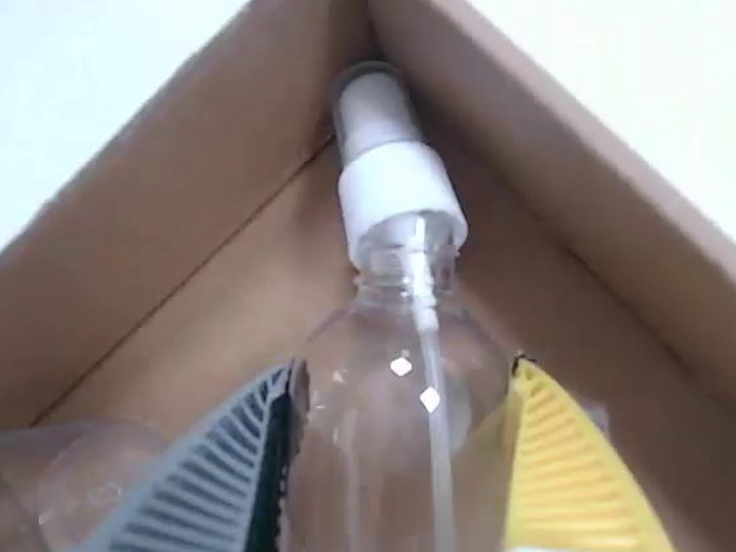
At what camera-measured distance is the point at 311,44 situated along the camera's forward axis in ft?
0.430

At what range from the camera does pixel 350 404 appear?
0.099m

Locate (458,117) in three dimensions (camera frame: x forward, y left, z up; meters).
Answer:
(0.144, -0.022, 0.039)

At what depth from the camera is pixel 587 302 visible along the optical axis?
0.487 ft

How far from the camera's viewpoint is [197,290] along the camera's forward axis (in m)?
0.166

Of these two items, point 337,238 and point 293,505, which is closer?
point 293,505

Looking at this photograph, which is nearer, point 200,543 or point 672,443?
point 200,543

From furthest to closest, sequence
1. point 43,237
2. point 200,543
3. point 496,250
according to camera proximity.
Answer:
point 496,250 > point 43,237 > point 200,543

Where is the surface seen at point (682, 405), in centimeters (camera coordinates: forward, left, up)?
(13.9, -7.5, -3.1)

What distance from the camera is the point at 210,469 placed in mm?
92

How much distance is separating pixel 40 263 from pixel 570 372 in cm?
12.3

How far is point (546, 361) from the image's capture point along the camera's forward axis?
0.147m

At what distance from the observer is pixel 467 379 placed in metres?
0.100

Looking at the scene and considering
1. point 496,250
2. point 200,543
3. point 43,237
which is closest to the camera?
point 200,543

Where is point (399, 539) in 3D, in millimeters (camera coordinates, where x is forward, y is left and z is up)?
(92, -5, -41)

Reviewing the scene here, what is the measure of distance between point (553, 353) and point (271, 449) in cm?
7.9

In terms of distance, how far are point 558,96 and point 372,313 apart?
49 mm

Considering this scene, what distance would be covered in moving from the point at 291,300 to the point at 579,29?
0.100 m

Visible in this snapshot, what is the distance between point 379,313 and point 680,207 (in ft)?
0.172

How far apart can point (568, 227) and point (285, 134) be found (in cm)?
7.3

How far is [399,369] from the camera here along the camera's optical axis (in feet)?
0.324

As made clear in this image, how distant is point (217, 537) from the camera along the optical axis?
81 mm

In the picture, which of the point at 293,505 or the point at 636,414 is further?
the point at 636,414
